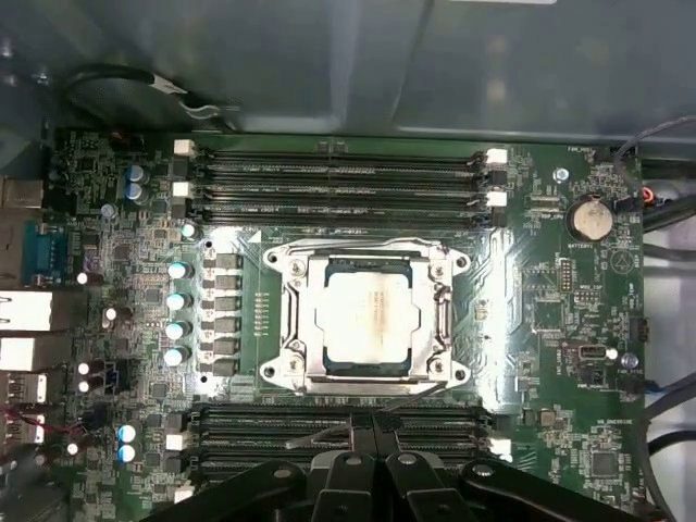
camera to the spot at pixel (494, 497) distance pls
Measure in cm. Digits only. 10.2
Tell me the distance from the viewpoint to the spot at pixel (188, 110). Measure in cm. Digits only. 19.5
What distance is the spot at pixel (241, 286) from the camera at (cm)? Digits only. 21.3
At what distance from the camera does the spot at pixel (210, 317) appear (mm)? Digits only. 212
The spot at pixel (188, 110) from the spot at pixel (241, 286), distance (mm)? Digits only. 85
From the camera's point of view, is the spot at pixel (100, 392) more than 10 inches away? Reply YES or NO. NO
